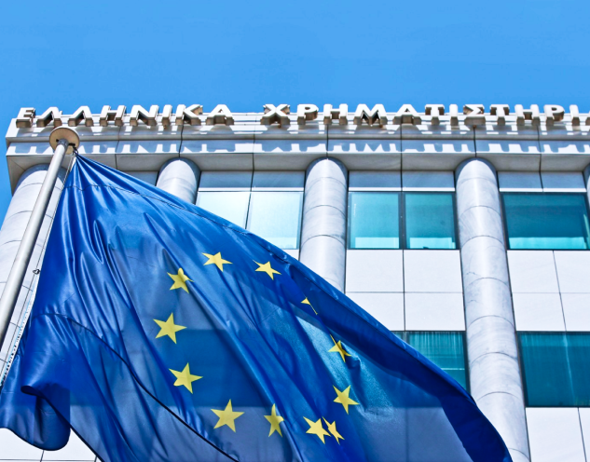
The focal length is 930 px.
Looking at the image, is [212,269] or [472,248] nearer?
[212,269]

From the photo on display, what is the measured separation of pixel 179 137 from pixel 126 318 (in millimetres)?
15597

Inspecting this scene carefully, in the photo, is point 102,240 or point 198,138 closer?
point 102,240

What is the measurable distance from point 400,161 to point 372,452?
15.3 meters

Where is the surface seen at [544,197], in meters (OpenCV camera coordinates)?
(7.29, -0.97, 27.06)

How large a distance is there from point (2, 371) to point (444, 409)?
12.4m

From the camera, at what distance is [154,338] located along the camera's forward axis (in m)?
13.4

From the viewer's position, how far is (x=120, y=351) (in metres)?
13.2

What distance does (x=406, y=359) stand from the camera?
14711 mm

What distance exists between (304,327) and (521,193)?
14.5m

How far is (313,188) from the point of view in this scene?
27.2 m

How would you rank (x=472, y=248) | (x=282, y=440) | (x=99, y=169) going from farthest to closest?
1. (x=472, y=248)
2. (x=99, y=169)
3. (x=282, y=440)

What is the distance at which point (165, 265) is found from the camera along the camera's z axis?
14570 millimetres

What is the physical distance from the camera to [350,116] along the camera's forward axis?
94.5ft

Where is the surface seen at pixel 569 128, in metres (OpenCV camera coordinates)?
(8.37, -3.14, 28.25)

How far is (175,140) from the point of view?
93.6ft

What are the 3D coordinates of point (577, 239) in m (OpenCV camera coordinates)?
(7.83, 0.25, 25.72)

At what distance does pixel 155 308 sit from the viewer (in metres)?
13.8

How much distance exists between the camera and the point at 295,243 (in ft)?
85.7

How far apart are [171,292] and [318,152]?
14451 millimetres

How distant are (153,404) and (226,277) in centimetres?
258

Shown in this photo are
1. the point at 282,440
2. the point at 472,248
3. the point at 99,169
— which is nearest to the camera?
the point at 282,440

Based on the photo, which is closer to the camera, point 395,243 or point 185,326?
point 185,326
